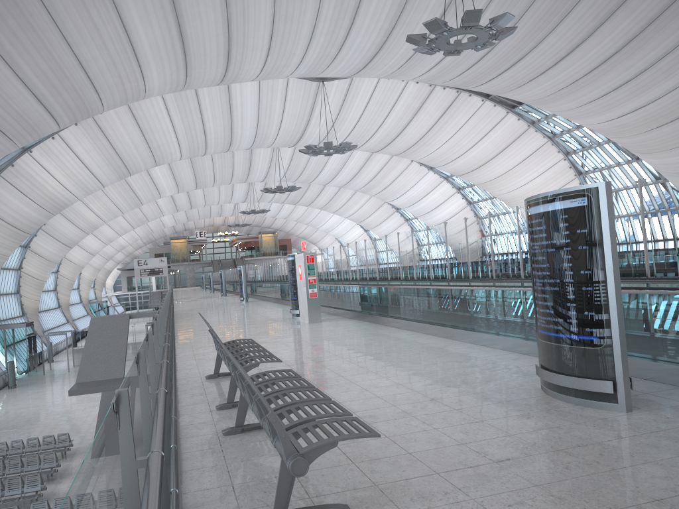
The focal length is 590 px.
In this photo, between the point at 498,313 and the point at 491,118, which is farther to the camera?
the point at 491,118

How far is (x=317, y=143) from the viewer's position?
4928 centimetres

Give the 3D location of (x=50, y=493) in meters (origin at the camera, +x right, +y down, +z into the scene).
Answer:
(-9.09, 7.53, 18.51)

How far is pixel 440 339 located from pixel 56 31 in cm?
1929

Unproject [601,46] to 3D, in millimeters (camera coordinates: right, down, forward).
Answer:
(13102, -10412, 29452)

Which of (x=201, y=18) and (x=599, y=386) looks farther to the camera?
(x=201, y=18)

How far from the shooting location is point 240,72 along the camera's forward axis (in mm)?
29281

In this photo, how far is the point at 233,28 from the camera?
24.9m

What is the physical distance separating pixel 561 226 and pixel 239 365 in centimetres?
332

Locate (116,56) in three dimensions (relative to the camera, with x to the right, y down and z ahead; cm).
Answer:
(-908, -808, 2393)

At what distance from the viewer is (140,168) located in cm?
4450

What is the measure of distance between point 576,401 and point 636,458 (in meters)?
1.39

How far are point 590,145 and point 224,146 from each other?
28.3m

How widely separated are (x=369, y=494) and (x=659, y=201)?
6.03 meters

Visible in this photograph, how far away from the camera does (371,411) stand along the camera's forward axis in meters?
5.45

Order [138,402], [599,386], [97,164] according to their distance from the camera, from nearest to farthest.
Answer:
1. [138,402]
2. [599,386]
3. [97,164]

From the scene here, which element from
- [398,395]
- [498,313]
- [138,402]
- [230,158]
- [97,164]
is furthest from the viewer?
[230,158]

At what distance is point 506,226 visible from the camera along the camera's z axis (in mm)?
11007

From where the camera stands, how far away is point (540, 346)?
5633 mm

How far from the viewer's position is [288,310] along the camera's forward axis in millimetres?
20875

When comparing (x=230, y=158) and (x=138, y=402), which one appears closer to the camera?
(x=138, y=402)

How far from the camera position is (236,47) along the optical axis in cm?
2629

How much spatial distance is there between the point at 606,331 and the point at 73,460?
21990 millimetres
